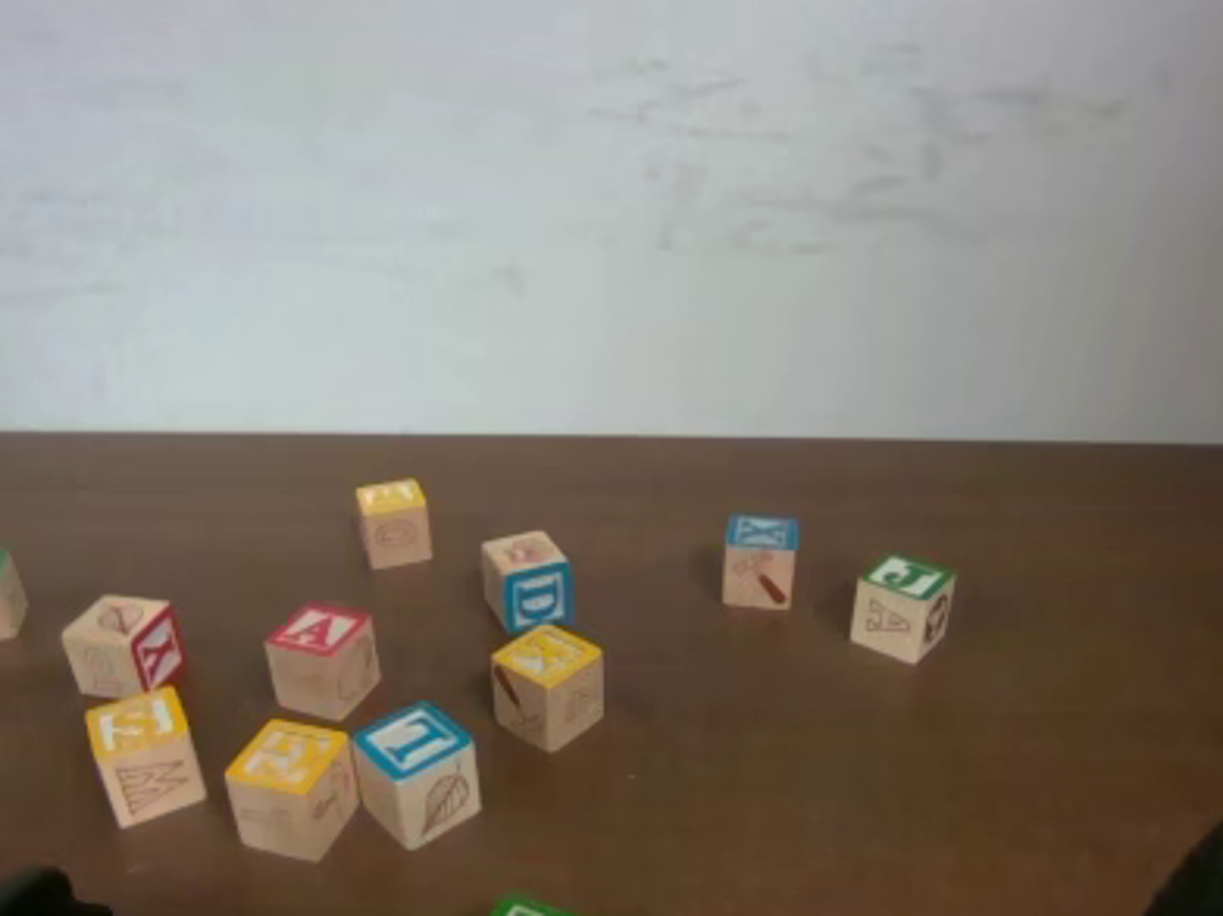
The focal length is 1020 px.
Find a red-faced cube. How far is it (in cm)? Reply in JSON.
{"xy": [320, 645], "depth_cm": 38.9}
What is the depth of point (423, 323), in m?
0.61
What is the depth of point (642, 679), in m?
0.41
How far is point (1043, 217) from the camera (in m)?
0.55
